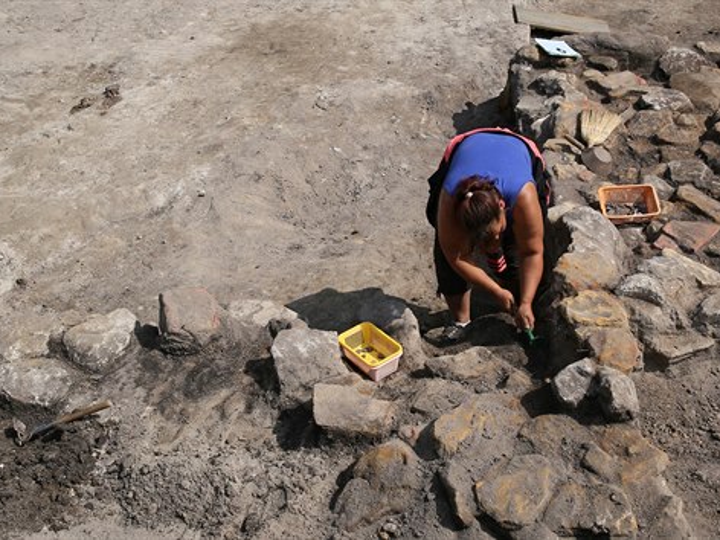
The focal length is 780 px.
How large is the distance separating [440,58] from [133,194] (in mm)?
3298

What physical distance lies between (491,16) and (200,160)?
375 cm

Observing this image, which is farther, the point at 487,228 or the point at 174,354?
the point at 174,354

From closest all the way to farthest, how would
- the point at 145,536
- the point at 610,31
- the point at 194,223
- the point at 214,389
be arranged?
the point at 145,536 → the point at 214,389 → the point at 194,223 → the point at 610,31

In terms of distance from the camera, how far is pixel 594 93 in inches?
235

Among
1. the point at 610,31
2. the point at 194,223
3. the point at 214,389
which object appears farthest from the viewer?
the point at 610,31

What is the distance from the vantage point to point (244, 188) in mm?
5935

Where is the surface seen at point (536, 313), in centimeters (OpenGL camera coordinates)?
(93, -23, -411)

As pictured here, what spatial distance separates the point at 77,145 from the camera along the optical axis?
6.57 meters

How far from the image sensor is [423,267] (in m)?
5.17

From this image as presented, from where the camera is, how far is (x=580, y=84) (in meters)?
6.10

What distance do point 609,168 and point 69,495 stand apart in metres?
3.71

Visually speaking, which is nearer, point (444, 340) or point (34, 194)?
point (444, 340)

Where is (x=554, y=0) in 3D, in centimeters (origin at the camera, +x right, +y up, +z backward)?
(210, 291, -838)

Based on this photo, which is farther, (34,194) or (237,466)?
(34,194)

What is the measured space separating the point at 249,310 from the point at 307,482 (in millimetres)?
1310

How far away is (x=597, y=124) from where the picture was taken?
5323 mm

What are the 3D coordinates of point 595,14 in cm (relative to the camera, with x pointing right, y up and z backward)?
(243, 263, -798)

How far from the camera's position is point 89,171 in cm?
626

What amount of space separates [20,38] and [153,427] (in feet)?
19.8

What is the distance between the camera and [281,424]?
3582mm

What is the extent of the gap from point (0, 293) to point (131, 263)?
86 centimetres

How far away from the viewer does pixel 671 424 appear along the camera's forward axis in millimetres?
3312
